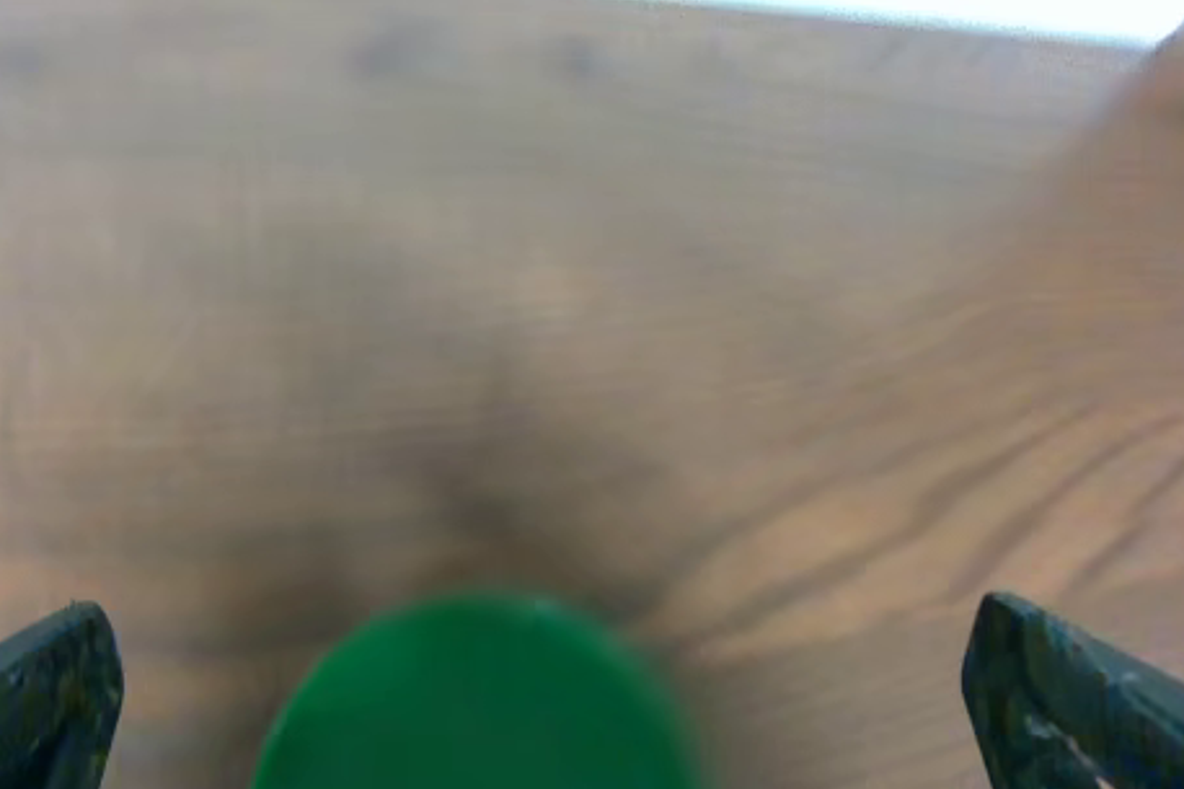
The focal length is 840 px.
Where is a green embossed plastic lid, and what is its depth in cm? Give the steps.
Pixel: (479, 723)
Edges: (283, 716), (676, 716)
Apparent size = 676 − 283 = 393 px
Actual size ≈ 5.8 cm
Depth = focal length × actual size ÷ apparent size = 840 × 5.8 ÷ 393 = 12.4 cm
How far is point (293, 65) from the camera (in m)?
0.336
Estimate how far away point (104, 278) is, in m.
0.253
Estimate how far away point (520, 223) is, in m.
0.311
